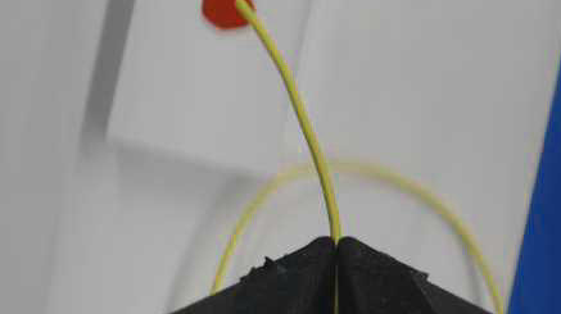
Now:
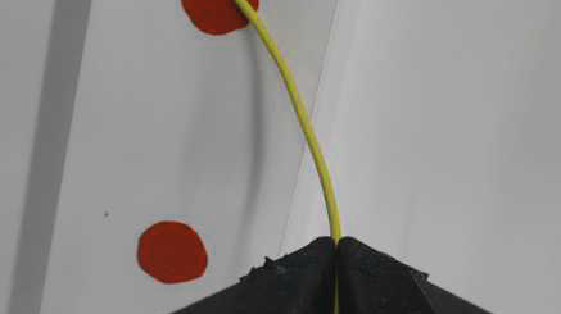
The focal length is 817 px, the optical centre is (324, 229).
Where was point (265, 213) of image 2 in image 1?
out of view
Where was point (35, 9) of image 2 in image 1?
out of view
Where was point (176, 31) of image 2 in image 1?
out of view
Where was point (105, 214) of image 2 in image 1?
out of view
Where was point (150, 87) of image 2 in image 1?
out of view
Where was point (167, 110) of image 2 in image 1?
out of view
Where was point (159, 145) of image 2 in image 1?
out of view
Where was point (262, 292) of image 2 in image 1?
on the gripper
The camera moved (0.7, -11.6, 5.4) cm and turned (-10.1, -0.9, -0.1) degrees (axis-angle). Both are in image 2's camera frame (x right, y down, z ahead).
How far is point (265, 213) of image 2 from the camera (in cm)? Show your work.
Match in image 1: out of view, so can't triangulate
Depth ≈ 19.1 cm
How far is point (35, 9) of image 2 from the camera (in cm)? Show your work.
Match in image 1: out of view, so can't triangulate
Depth ≈ 18.8 cm
